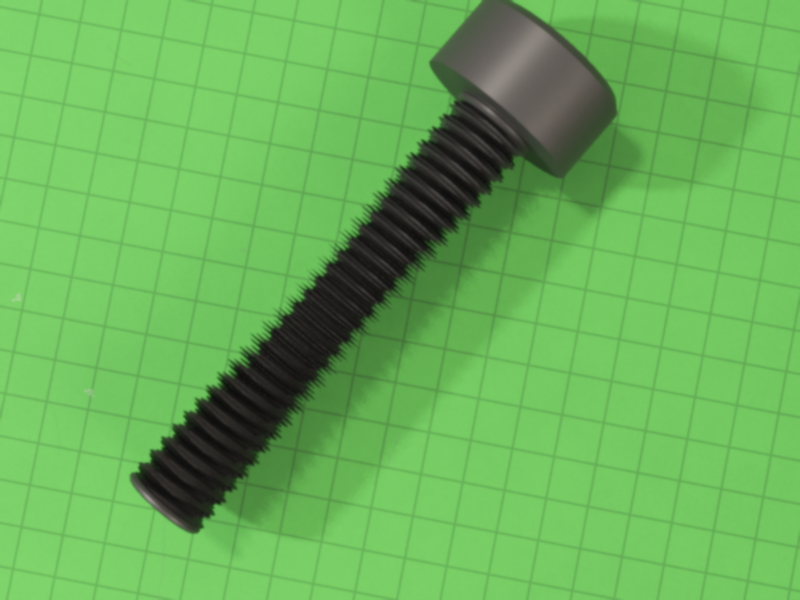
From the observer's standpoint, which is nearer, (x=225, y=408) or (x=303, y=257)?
(x=225, y=408)

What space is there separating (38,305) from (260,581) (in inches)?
3.13

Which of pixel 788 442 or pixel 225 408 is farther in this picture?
pixel 788 442

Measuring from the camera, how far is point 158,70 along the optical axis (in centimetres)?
36.1

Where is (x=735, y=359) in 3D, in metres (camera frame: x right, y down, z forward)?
(0.075, 0.013, 0.358)

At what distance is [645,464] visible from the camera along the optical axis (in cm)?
35.7

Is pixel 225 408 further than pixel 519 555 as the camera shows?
No

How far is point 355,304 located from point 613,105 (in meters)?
0.068

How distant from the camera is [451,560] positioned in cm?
35.7

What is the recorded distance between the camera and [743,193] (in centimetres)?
36.0

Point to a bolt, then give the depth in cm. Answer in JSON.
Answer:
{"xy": [490, 124], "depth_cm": 33.5}

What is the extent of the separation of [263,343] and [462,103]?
2.61 inches

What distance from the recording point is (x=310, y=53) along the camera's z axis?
14.23 inches

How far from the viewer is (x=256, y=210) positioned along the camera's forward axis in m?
0.360

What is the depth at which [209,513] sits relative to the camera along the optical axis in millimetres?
336

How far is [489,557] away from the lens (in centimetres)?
35.7

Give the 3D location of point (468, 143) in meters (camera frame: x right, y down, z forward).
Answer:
(0.014, -0.033, 0.334)

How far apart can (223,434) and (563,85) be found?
0.330 feet
